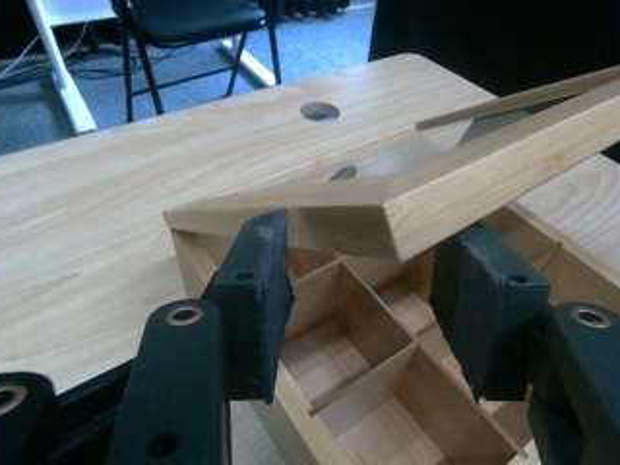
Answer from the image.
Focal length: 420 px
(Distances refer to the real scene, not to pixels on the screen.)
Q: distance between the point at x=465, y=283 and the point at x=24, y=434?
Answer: 0.076 metres
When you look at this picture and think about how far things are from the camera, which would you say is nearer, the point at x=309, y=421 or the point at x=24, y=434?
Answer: the point at x=24, y=434
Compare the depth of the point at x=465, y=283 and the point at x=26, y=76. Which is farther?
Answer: the point at x=26, y=76
